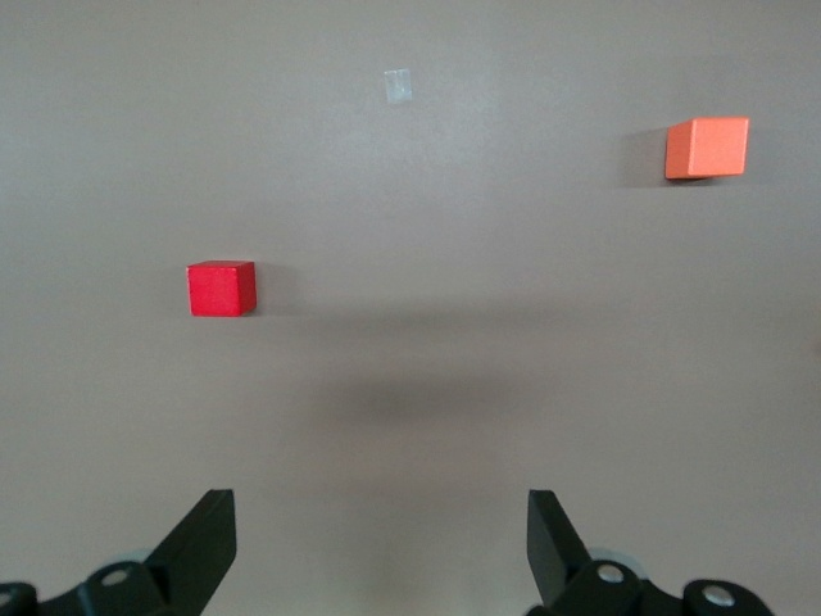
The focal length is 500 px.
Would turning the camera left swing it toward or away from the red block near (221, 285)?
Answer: toward
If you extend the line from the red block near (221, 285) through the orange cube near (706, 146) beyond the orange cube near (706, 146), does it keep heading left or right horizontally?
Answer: right
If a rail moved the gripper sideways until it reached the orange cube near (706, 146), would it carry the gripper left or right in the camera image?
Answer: right
